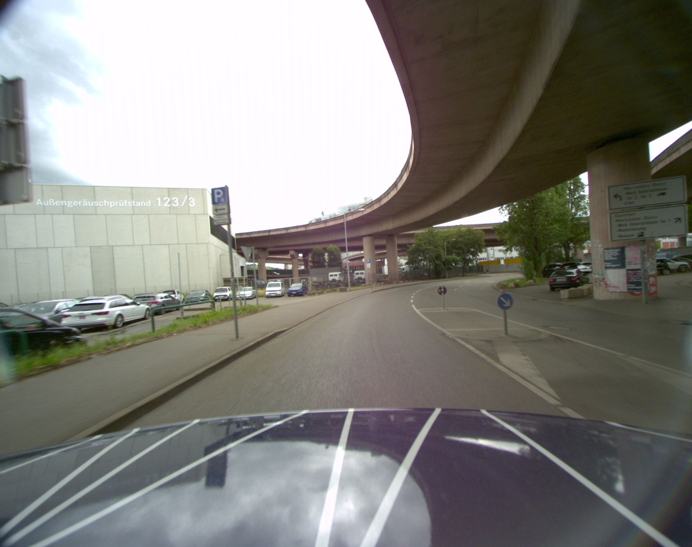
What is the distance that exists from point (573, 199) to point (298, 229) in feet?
172

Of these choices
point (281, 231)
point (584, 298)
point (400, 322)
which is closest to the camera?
point (400, 322)

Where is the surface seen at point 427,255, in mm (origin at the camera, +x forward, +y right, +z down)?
(52186, 16571, -3655)

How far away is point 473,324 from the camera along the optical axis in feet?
27.4

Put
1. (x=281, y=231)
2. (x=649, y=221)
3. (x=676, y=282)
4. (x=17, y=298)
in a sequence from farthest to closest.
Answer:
(x=281, y=231) > (x=17, y=298) > (x=676, y=282) > (x=649, y=221)

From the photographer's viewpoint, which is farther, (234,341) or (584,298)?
(584,298)

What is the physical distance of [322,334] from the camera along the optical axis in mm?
7607

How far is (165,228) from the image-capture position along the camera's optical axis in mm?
37968

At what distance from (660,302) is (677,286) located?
7941 millimetres

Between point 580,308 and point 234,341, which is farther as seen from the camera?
point 580,308

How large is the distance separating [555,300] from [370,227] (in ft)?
105

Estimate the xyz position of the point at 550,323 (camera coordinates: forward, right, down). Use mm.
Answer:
(8083, 6569, 1613)

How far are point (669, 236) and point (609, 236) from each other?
1857 millimetres

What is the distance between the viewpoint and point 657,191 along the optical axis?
9.67 m

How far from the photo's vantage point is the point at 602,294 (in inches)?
458

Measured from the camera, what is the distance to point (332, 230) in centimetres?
5289

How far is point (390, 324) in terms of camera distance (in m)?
8.93

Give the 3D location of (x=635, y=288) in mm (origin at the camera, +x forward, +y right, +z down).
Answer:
(10698, 12391, 651)

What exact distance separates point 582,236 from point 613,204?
5024 cm

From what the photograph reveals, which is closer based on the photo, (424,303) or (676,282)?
(424,303)

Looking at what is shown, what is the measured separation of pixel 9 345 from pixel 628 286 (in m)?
19.9

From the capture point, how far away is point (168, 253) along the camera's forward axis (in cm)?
3798

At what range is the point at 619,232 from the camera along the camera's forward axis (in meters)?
10.0
